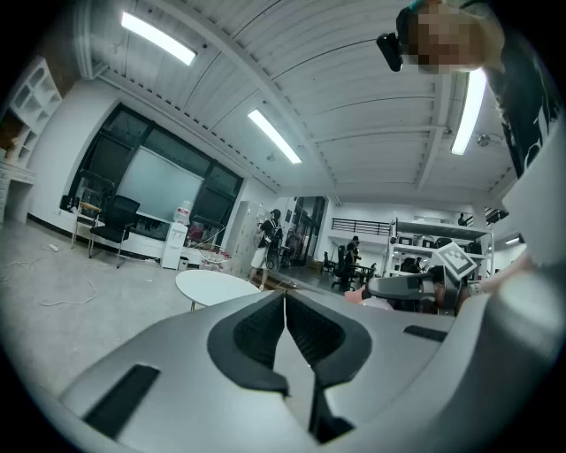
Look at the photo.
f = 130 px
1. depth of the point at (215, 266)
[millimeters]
2698
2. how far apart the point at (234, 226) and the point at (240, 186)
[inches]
48.5
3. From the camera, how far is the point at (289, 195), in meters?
4.015
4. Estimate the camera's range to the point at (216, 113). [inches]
72.4
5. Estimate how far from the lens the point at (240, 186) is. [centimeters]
355.7
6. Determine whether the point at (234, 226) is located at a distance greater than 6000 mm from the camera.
no
